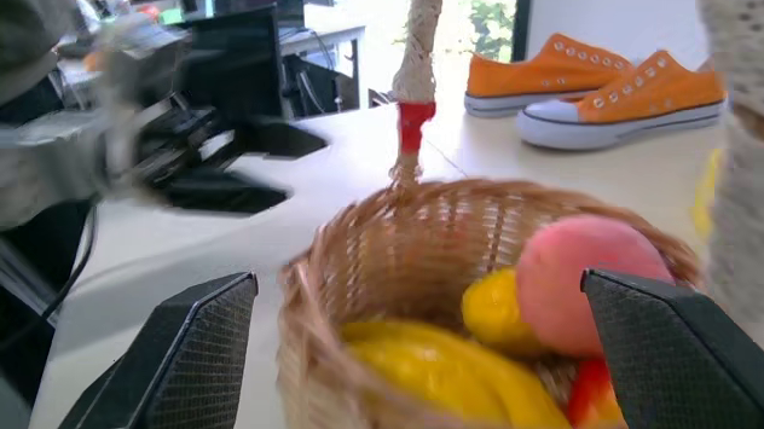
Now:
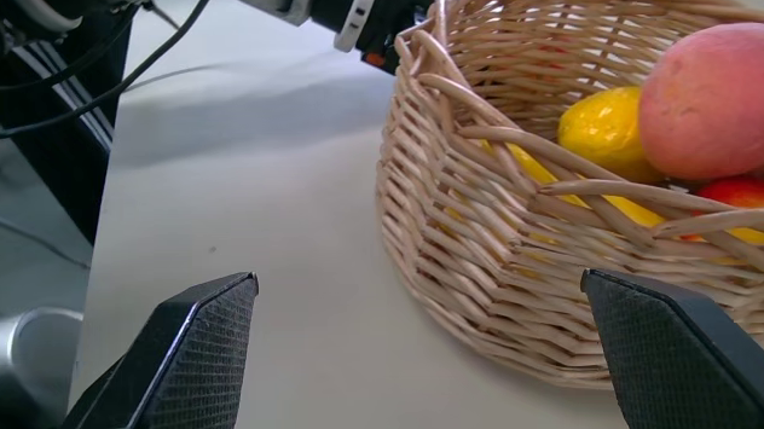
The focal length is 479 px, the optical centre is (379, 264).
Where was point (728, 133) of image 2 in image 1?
hidden
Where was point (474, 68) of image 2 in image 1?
[380, 261]
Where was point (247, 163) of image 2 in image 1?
hidden
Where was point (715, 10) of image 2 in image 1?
[570, 203]
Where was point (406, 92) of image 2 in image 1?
[286, 329]
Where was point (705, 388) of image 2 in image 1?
on the gripper
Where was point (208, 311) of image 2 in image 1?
on the gripper
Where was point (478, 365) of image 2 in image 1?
out of view
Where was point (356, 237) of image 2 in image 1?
out of view
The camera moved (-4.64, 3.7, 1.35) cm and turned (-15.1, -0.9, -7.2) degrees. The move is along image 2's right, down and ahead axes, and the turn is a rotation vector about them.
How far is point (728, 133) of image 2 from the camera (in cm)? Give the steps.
Same point in image 1: hidden, so can't triangulate
Estimated depth ~ 19.4 cm
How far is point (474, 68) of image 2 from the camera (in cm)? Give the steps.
Same point in image 1: (380, 261)
Lens distortion: small
Corrected for the turn = (380, 261) rotated by (15.1, 0.9, 7.2) degrees = (396, 133)
Disparity in x = 396 - 474 = -78 px
Pixels from centre = 396 - 379 = 17 px
Depth = (focal length * move right - pixels from centre * move ahead) / disparity = (479 * (-4.64) - 17 * 1.35) / (-78) = (-2222.56 - 22.95) / (-78) = -2245.51 / (-78) = 28.8 cm
